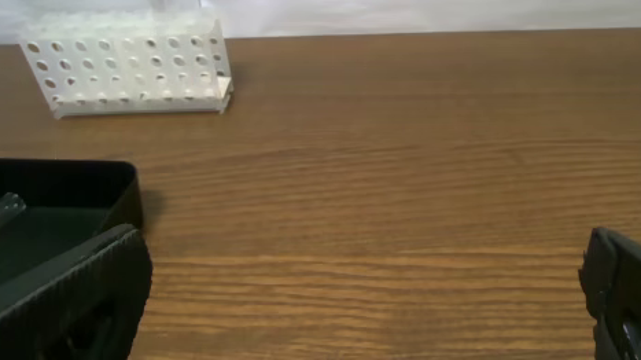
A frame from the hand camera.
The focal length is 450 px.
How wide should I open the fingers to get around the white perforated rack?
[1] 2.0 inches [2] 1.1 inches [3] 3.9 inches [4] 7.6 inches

3

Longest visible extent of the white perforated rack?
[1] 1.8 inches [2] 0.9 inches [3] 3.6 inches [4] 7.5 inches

4

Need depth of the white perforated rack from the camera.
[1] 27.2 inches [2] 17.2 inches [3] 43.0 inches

2

